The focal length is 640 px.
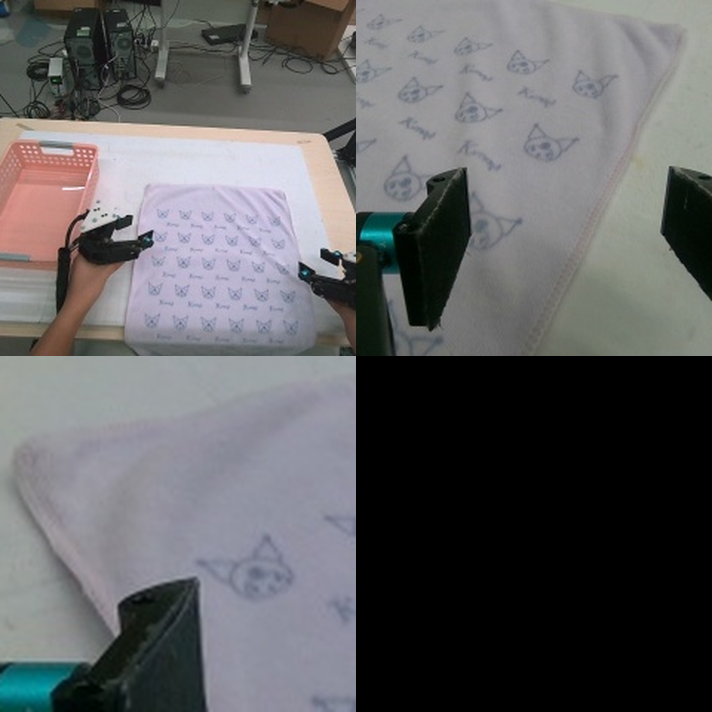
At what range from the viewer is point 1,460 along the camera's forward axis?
9.66 inches

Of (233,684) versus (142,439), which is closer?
(233,684)

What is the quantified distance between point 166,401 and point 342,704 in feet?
0.537

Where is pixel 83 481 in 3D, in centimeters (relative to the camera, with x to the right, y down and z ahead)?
(-3.1, -1.8, 23.9)

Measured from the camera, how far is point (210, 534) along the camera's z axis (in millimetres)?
220

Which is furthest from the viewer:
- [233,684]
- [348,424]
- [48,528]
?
[348,424]

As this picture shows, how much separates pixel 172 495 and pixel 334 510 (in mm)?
59

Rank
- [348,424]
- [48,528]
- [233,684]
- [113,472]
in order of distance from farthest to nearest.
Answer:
[348,424]
[113,472]
[48,528]
[233,684]

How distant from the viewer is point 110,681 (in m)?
0.072

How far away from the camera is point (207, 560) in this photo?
0.211 m

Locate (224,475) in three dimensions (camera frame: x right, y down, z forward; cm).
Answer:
(1.9, -2.2, 24.8)

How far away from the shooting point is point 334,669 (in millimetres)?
178

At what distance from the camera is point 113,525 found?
0.726 feet

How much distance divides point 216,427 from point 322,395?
6.3 cm

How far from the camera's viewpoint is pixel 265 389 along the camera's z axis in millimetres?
302

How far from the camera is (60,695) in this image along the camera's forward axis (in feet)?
0.238

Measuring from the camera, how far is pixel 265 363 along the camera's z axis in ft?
1.061

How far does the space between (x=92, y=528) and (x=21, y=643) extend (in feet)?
0.166

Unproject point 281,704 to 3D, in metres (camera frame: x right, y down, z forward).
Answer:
(0.027, 0.046, 0.168)

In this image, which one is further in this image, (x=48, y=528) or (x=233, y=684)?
(x=48, y=528)

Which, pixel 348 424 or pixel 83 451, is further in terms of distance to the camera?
pixel 348 424

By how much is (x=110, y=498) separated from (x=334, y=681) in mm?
102

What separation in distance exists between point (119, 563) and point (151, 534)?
17 mm
